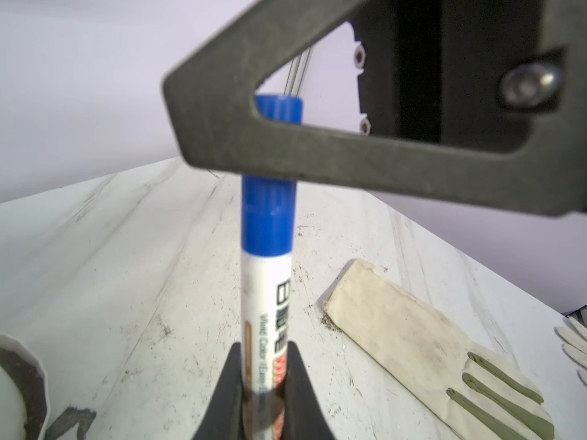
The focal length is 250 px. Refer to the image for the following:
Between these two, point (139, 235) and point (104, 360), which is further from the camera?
point (139, 235)

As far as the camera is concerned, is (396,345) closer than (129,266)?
No

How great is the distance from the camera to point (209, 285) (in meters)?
0.291

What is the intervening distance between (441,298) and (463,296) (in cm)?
4.9

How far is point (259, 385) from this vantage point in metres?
0.061

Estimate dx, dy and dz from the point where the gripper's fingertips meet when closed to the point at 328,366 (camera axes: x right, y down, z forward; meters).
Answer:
(0.048, 0.097, 0.181)

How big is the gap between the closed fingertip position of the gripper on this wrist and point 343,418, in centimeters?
20.5

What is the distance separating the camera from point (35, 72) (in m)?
0.252

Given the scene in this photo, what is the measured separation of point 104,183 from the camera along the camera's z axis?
1.127 feet

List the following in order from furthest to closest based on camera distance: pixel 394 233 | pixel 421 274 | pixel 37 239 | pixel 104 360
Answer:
1. pixel 394 233
2. pixel 421 274
3. pixel 37 239
4. pixel 104 360

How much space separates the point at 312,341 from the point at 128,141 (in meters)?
0.397

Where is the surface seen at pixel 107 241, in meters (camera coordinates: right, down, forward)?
(-0.231, 0.025, 0.282)

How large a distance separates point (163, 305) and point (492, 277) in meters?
0.558

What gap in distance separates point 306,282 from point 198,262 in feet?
0.483

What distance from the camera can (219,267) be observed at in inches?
12.33

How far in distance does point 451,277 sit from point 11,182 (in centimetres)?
67.4

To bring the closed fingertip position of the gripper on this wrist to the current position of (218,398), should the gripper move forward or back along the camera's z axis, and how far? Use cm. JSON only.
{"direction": "back", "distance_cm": 3.7}

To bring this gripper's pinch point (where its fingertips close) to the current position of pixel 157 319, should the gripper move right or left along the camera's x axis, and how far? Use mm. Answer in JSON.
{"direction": "left", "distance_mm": 129}

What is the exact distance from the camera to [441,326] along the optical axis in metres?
0.352

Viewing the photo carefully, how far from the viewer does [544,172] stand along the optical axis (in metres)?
0.052

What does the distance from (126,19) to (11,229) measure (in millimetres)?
283

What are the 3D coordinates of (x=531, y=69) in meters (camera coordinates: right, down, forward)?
(0.041, -0.025, 0.048)

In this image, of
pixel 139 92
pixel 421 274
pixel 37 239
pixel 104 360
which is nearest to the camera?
pixel 104 360

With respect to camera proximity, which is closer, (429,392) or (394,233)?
(429,392)

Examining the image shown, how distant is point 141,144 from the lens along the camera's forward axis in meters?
0.402

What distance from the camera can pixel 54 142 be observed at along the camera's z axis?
0.978 ft

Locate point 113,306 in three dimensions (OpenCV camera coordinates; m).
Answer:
(-0.186, 0.083, 0.236)
